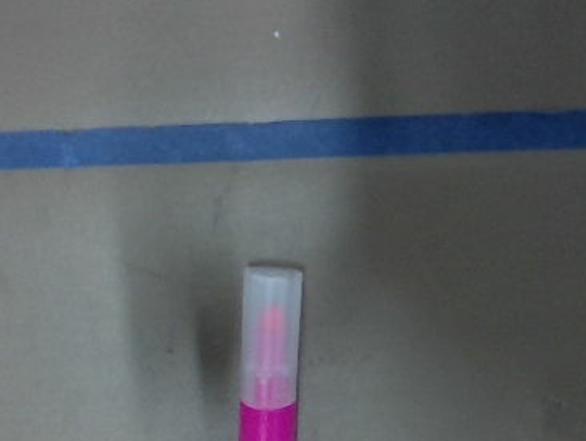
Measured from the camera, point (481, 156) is 0.19 m away.
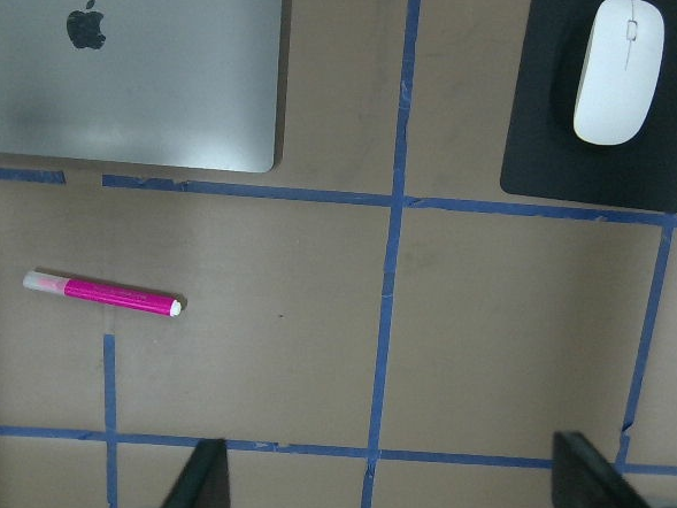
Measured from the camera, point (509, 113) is 0.44 m away.
